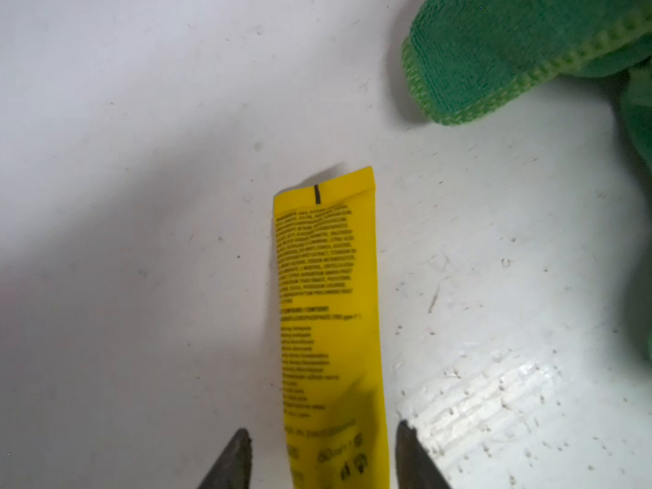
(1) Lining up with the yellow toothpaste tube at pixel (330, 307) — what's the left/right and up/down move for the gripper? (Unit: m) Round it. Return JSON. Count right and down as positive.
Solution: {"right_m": 0.00, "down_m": -0.03}
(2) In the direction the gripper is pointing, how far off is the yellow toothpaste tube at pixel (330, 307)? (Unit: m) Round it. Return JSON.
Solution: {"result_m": 0.02}
